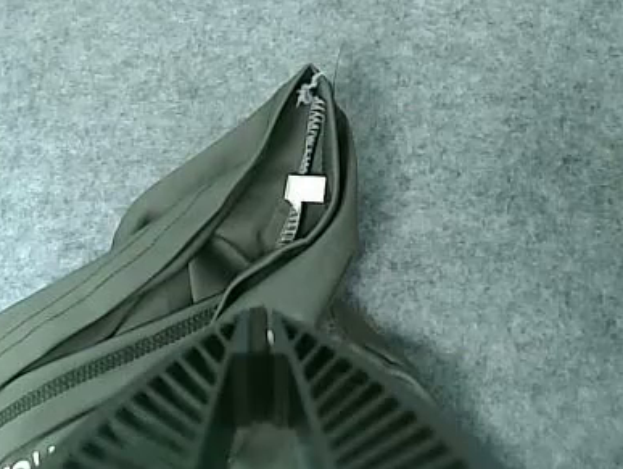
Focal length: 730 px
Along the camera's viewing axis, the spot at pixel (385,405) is 11 centimeters out.
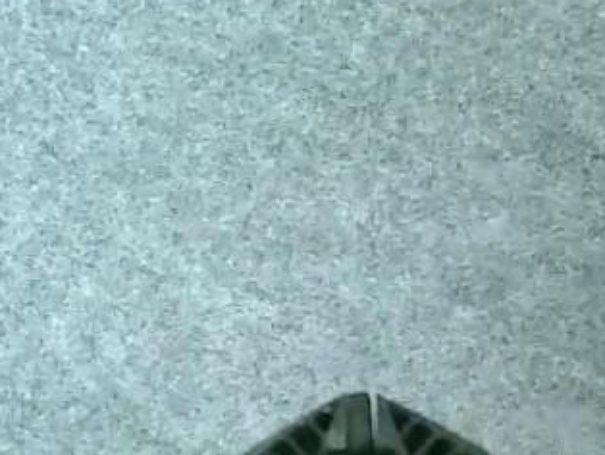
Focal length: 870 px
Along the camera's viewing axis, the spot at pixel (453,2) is 30 centimeters out.
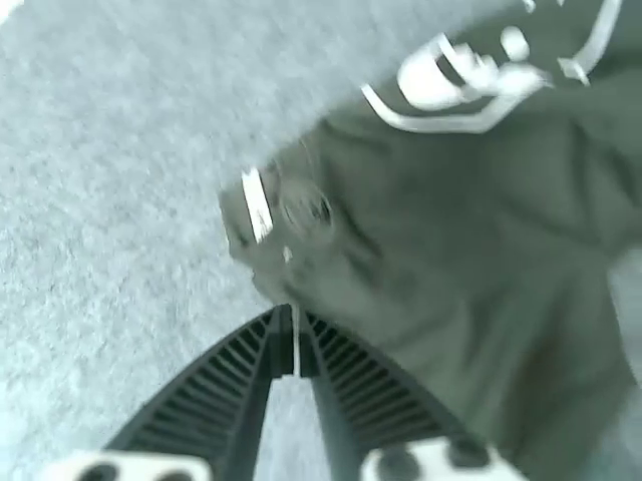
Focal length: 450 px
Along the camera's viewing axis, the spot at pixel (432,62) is 25 centimeters out.
